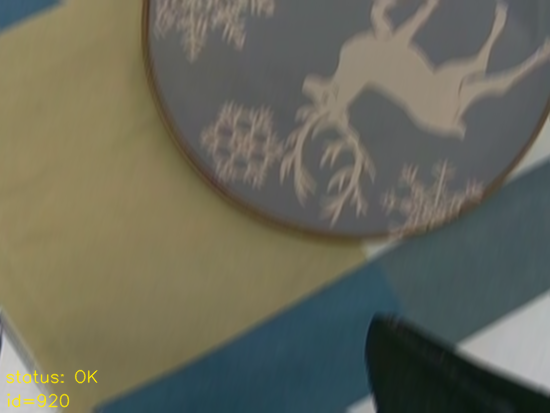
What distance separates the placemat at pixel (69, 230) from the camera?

31.2 cm

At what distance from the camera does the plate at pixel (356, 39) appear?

33.6 cm

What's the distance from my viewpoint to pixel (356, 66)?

33.5 cm

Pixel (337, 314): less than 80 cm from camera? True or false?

True

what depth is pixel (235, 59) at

32.3 cm

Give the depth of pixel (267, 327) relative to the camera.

32.2 cm

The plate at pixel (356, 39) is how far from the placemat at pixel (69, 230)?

17.8 cm

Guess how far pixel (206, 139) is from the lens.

31.5 cm

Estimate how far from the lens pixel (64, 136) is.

31.4 cm

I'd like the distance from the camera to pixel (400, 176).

33.2 cm

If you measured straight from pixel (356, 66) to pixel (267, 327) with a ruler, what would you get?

14.3 cm

